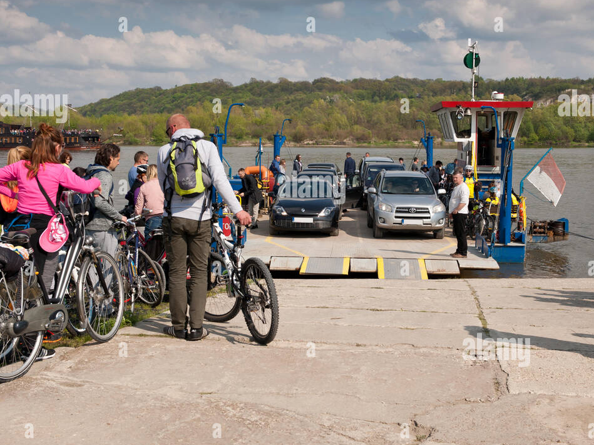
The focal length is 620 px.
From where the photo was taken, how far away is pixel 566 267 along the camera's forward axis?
53.4 feet

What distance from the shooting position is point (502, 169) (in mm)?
14518

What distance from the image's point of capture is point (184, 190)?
18.6 feet

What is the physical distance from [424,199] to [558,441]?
12.4 metres

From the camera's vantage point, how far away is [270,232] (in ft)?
55.7

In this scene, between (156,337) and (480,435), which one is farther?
(156,337)

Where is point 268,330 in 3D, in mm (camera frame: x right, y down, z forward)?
(-269, 1014, 5826)

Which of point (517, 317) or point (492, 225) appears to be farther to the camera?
point (492, 225)

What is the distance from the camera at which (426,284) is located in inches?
396

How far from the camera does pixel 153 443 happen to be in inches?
140

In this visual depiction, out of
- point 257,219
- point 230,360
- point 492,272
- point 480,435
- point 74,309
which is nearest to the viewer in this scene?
point 480,435

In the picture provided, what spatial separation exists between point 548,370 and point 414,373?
3.66ft

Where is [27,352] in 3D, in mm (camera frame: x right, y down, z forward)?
(-2302, 1114, 5348)

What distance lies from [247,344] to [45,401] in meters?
2.02

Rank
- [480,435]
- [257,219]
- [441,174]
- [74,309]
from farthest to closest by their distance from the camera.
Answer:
1. [441,174]
2. [257,219]
3. [74,309]
4. [480,435]

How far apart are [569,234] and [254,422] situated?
2198 centimetres

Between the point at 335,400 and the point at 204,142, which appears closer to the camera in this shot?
the point at 335,400

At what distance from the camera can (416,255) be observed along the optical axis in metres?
13.1

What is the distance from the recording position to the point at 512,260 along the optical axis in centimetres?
1499

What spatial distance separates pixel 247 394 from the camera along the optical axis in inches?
175

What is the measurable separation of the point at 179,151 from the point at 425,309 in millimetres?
3834

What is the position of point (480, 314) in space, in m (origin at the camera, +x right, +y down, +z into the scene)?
(2.23, 1.11, 7.47)

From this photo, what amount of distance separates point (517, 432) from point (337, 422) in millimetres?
1114
